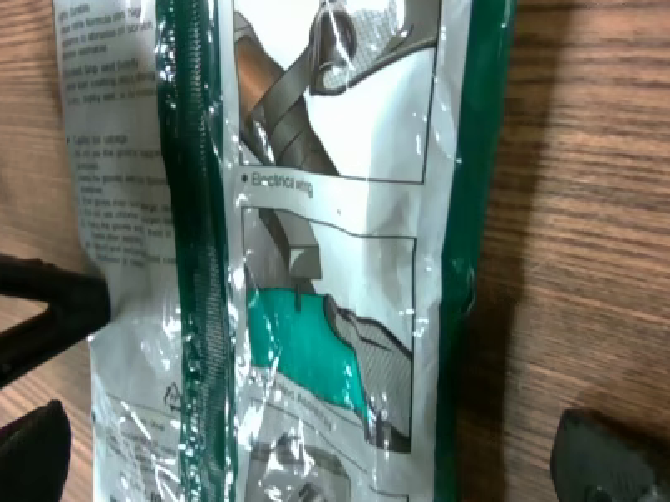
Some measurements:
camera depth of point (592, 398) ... 96mm.
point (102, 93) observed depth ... 139mm.
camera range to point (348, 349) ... 100mm.
